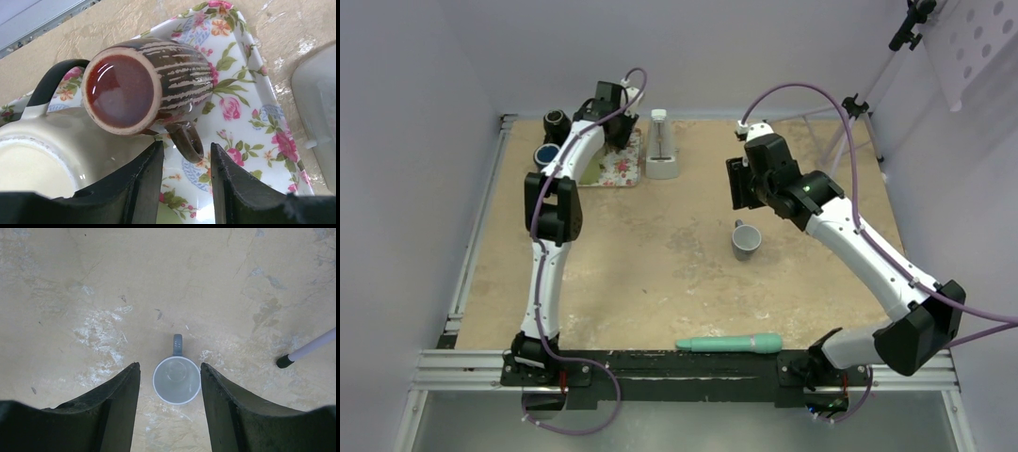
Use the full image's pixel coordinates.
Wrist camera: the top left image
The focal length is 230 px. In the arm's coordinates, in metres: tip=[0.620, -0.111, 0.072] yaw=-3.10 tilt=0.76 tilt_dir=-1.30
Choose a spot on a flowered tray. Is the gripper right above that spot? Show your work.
Flowered tray: at (248, 106)
Spot straight below the gripper: (186, 145)
Error right in the picture ~ 0.038 m
Error up in the picture ~ 0.021 m
Picture right, in the arm's axes = (cos(yaw), sin(yaw)) = (cos(-3.10), sin(-3.10)) = (-0.999, -0.042)
Picture up, in the arm's axes = (-sin(yaw), cos(yaw)) = (0.042, -0.999)
Move = error right * picture right + error up * picture up = 0.038 * (-0.999, -0.042) + 0.021 * (0.042, -0.999) = (-0.037, -0.023) m
Target = tip + move = (0.620, -0.111) + (-0.037, -0.023) = (0.583, -0.134) m
Distance to move = sqrt((-0.037)**2 + (-0.023)**2) = 0.044 m
Lined up (within 0.02 m)? 0.044 >= 0.02, so no
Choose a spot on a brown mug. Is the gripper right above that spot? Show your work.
Brown mug: at (183, 81)
Spot straight below the gripper: (186, 145)
Error right in the picture ~ 0.005 m
Error up in the picture ~ 0.041 m
Picture right, in the arm's axes = (cos(yaw), sin(yaw)) = (cos(-3.10), sin(-3.10)) = (-0.999, -0.042)
Picture up, in the arm's axes = (-sin(yaw), cos(yaw)) = (0.042, -0.999)
Move = error right * picture right + error up * picture up = 0.005 * (-0.999, -0.042) + 0.041 * (0.042, -0.999) = (-0.003, -0.041) m
Target = tip + move = (0.620, -0.111) + (-0.003, -0.041) = (0.617, -0.152) m
Distance to move = sqrt((-0.003)**2 + (-0.041)**2) = 0.041 m
Lined up (within 0.02 m)? 0.041 >= 0.02, so no
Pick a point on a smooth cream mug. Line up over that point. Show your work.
Smooth cream mug: at (74, 139)
Spot straight below the gripper: (186, 145)
Error right in the picture ~ -0.054 m
Error up in the picture ~ 0.009 m
Picture right, in the arm's axes = (cos(yaw), sin(yaw)) = (cos(-3.10), sin(-3.10)) = (-0.999, -0.042)
Picture up, in the arm's axes = (-sin(yaw), cos(yaw)) = (0.042, -0.999)
Move = error right * picture right + error up * picture up = -0.054 * (-0.999, -0.042) + 0.009 * (0.042, -0.999) = (0.054, -0.007) m
Target = tip + move = (0.620, -0.111) + (0.054, -0.007) = (0.674, -0.118) m
Distance to move = sqrt(0.054**2 + (-0.007)**2) = 0.054 m
Already lined up (within 0.02 m)? 0.054 >= 0.02, so no
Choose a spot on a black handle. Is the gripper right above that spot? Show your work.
Black handle: at (53, 79)
Spot straight below the gripper: (186, 145)
Error right in the picture ~ -0.084 m
Error up in the picture ~ 0.042 m
Picture right, in the arm's axes = (cos(yaw), sin(yaw)) = (cos(-3.10), sin(-3.10)) = (-0.999, -0.042)
Picture up, in the arm's axes = (-sin(yaw), cos(yaw)) = (0.042, -0.999)
Move = error right * picture right + error up * picture up = -0.084 * (-0.999, -0.042) + 0.042 * (0.042, -0.999) = (0.086, -0.038) m
Target = tip + move = (0.620, -0.111) + (0.086, -0.038) = (0.706, -0.149) m
Distance to move = sqrt(0.086**2 + (-0.038)**2) = 0.094 m
Lined up (within 0.02 m)? 0.094 >= 0.02, so no
